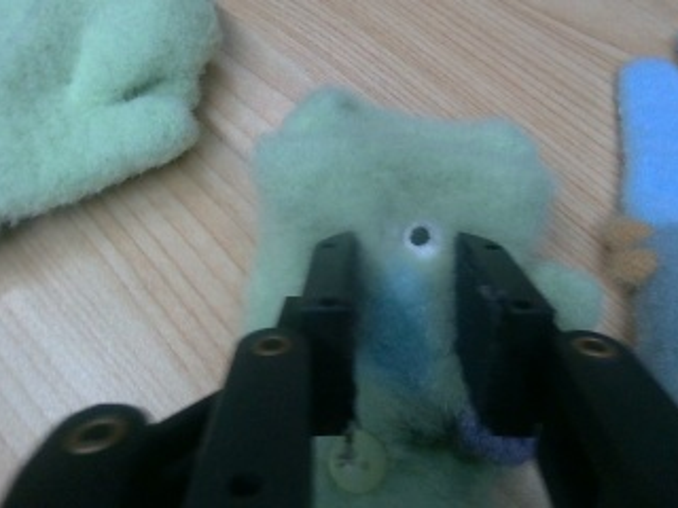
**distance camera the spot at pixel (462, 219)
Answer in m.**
0.092

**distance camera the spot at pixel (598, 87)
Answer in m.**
0.141

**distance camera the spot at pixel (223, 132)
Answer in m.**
0.137

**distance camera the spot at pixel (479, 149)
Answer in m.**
0.104

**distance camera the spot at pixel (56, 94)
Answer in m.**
0.120

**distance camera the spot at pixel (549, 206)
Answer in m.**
0.126

